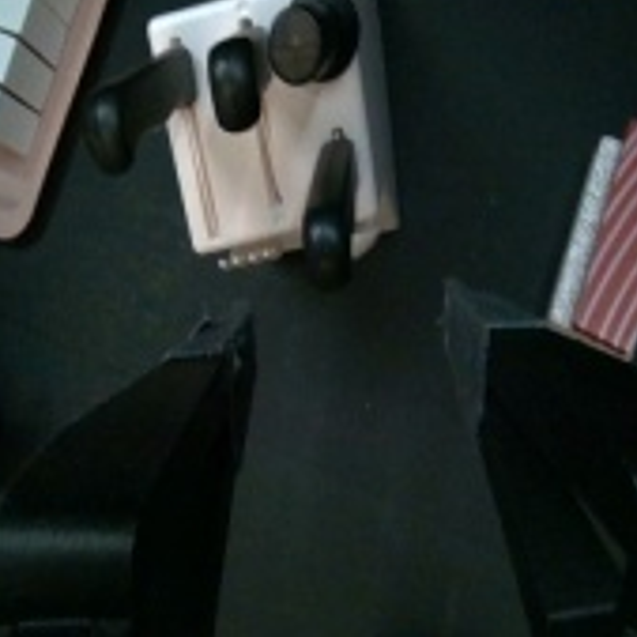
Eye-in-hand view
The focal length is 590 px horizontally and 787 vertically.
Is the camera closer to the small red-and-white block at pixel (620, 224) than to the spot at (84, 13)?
yes
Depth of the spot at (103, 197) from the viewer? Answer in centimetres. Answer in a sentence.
In this image, the depth of the spot at (103, 197) is roughly 36.6 cm.
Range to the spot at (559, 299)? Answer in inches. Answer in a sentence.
The spot at (559, 299) appears at a camera distance of 11.2 in.
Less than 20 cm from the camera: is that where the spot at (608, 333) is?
no
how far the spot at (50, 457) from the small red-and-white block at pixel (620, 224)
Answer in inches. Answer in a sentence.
In the real scene, the spot at (50, 457) and the small red-and-white block at pixel (620, 224) are separated by 10.4 in, point to point.
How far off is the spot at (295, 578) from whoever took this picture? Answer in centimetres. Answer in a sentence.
The distance from the camera to the spot at (295, 578) is 31.3 cm.
